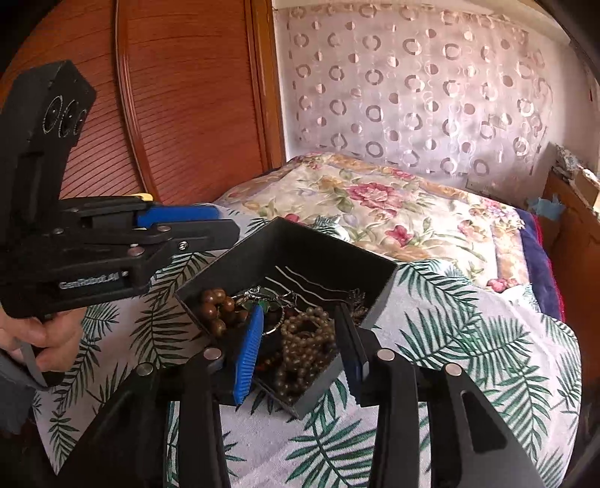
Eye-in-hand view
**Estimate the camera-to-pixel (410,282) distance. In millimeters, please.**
222

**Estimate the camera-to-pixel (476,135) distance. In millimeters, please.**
1189

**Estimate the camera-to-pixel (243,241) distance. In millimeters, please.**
204

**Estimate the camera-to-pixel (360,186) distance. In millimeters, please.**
1042

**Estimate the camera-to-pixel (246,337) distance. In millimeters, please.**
89

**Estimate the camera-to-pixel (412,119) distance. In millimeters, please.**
1425

